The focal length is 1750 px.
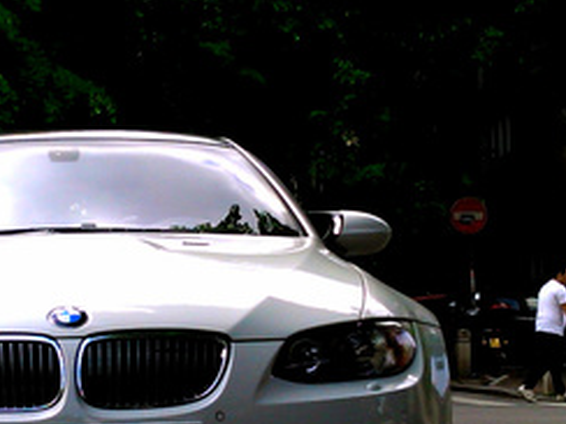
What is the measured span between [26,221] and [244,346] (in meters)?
1.47

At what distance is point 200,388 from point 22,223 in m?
1.47

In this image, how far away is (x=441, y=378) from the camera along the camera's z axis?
16.5ft

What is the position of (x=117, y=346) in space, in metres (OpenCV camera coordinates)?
(-0.42, 0.34, 4.43)

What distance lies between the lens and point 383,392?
4593 millimetres

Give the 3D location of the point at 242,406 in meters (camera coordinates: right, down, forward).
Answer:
(-0.10, 0.49, 4.39)

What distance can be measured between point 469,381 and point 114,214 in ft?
66.7

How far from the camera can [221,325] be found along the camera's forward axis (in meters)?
4.49

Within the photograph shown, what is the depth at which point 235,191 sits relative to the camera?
20.3ft

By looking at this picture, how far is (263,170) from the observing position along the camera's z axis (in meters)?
6.46

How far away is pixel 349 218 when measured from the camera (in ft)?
20.9

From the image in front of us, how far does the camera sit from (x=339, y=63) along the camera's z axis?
27.0 meters

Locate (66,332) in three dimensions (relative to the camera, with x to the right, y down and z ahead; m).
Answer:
(-0.55, 0.31, 4.41)

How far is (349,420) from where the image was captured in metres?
4.50

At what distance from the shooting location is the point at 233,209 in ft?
19.8
